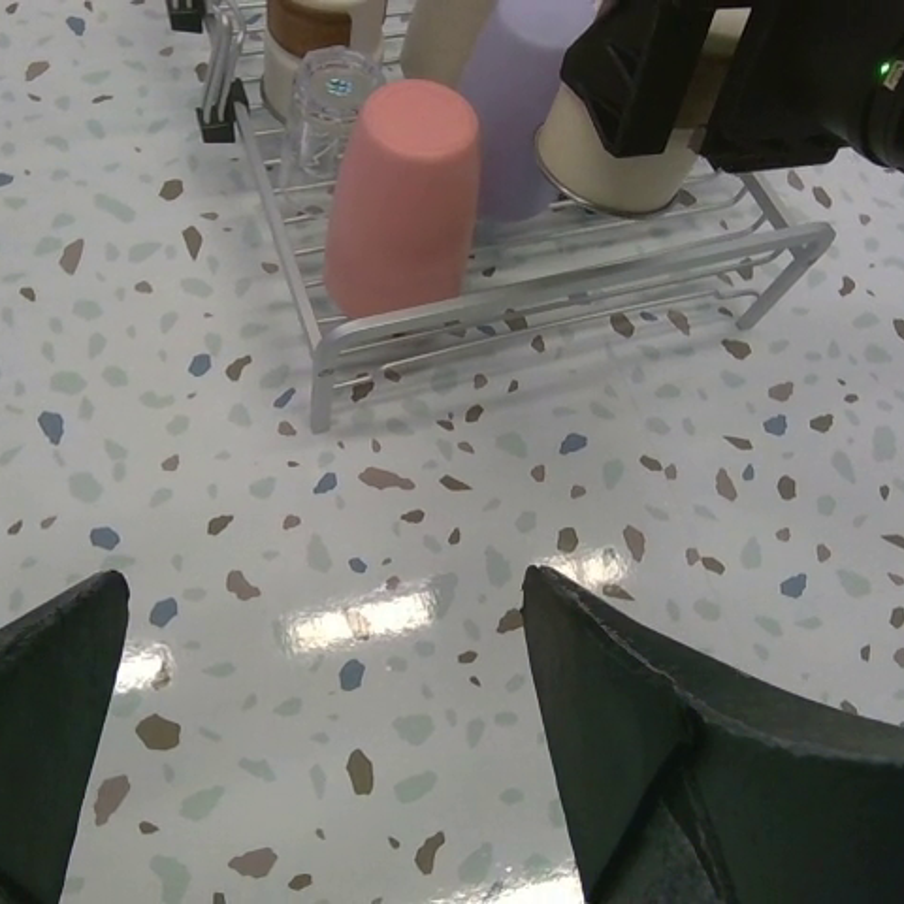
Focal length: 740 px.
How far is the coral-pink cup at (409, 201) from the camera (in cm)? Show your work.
True size ~ 6.6 cm
Endpoints: (335, 189), (474, 212)
Apparent size = sqrt((474 - 335)**2 + (212 - 189)**2) = 141 px
Distance = focal length * true size / apparent size = 740 * 6.6 / 141 = 34.6 cm
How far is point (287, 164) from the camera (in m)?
0.417
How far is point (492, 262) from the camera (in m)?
0.482
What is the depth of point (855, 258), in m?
0.517
